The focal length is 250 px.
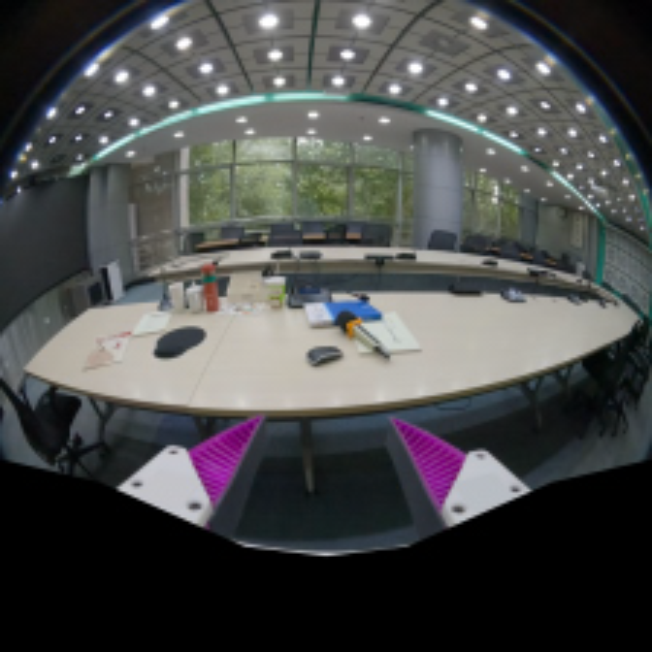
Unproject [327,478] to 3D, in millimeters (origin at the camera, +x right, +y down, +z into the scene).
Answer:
(6, 795, 1149)

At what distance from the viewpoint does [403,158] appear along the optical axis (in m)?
5.227

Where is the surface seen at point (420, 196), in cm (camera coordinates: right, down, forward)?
(173.1, -236.6, 402.8)

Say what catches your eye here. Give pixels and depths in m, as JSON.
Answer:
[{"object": "mouse", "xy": [324, 356], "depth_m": 0.737}, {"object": "dark round mat", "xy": [181, 342], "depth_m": 0.831}, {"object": "pale table", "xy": [438, 356], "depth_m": 0.773}]

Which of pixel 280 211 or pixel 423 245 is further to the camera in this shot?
pixel 280 211

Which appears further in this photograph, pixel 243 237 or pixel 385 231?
pixel 385 231

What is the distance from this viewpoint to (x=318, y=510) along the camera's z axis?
0.966m

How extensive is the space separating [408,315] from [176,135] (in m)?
5.249

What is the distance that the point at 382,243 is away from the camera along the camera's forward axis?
3.541 metres

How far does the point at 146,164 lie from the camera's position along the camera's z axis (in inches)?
153.46

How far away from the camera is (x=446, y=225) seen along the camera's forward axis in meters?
3.901

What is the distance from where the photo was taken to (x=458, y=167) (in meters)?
3.482

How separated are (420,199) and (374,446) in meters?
4.297

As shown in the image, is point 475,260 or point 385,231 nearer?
point 475,260

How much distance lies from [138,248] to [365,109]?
5.792m

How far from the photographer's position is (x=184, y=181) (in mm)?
4535

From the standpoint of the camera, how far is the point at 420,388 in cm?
62.8

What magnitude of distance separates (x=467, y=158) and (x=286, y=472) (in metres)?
6.870
